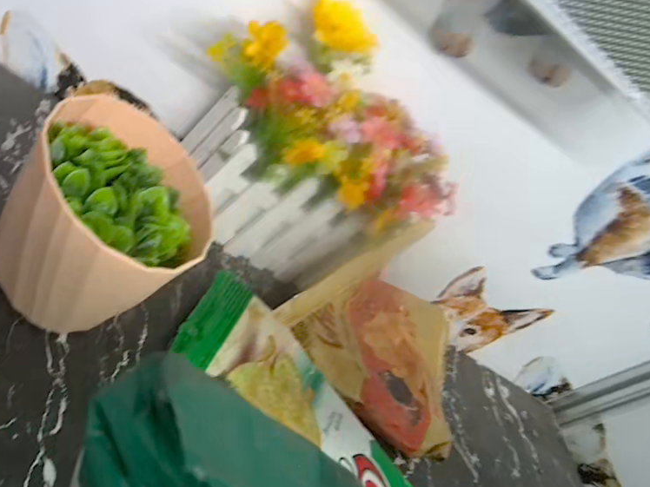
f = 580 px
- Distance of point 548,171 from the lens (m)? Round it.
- 0.72 metres
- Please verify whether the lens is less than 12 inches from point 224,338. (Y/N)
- N
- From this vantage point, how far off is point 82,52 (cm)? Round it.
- 54 centimetres
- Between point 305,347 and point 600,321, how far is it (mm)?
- 476 millimetres
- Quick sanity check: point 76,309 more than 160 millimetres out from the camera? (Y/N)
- Y
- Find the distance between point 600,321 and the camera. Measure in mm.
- 914 millimetres
